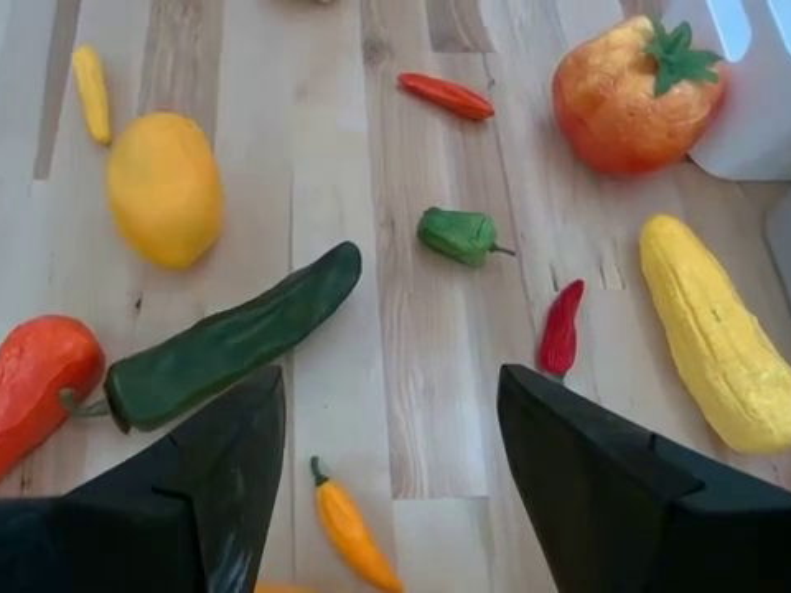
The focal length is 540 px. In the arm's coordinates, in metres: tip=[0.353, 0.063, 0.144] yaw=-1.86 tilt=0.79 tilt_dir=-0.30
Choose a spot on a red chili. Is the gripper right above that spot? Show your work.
Red chili: at (562, 330)
Where the gripper would land: (363, 474)
Gap right in the picture ≈ 0.097 m
Gap up in the picture ≈ 0.066 m
Picture right, in the arm's axes = (cos(yaw), sin(yaw)) = (cos(-1.86), sin(-1.86)) = (-0.285, -0.958)
Picture up, in the arm's axes = (-sin(yaw), cos(yaw)) = (0.958, -0.285)
Move = gap right × picture right + gap up × picture up = 0.097 × (-0.285, -0.958) + 0.066 × (0.958, -0.285) = (0.036, -0.112) m
New position = tip + move = (0.353, 0.063) + (0.036, -0.112) = (0.389, -0.049) m
Distance to move = √(0.036² + (-0.112)²) = 0.118 m
Lined up (within 0.02 m)? 0.118 ≥ 0.02, so no
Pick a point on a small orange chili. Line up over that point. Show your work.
Small orange chili: at (353, 531)
Where the gripper would land: (363, 474)
Gap right in the picture ≈ -0.005 m
Gap up in the picture ≈ -0.025 m
Picture right, in the arm's axes = (cos(yaw), sin(yaw)) = (cos(-1.86), sin(-1.86)) = (-0.285, -0.958)
Picture up, in the arm's axes = (-sin(yaw), cos(yaw)) = (0.958, -0.285)
Move = gap right × picture right + gap up × picture up = -0.005 × (-0.285, -0.958) + (-0.025) × (0.958, -0.285) = (-0.023, 0.012) m
New position = tip + move = (0.353, 0.063) + (-0.023, 0.012) = (0.330, 0.075) m
Distance to move = √((-0.023)² + 0.012²) = 0.026 m
Lined up already (within 0.02 m)? 0.026 ≥ 0.02, so no
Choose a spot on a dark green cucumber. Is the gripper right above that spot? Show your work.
Dark green cucumber: at (228, 336)
Where the gripper would land: (363, 474)
Gap right in the picture ≈ -0.059 m
Gap up in the picture ≈ 0.052 m
Picture right, in the arm's axes = (cos(yaw), sin(yaw)) = (cos(-1.86), sin(-1.86)) = (-0.285, -0.958)
Picture up, in the arm's axes = (-sin(yaw), cos(yaw)) = (0.958, -0.285)
Move = gap right × picture right + gap up × picture up = -0.059 × (-0.285, -0.958) + 0.052 × (0.958, -0.285) = (0.067, 0.042) m
New position = tip + move = (0.353, 0.063) + (0.067, 0.042) = (0.420, 0.105) m
Distance to move = √(0.067² + 0.042²) = 0.079 m
Lined up (within 0.02 m)? 0.079 ≥ 0.02, so no
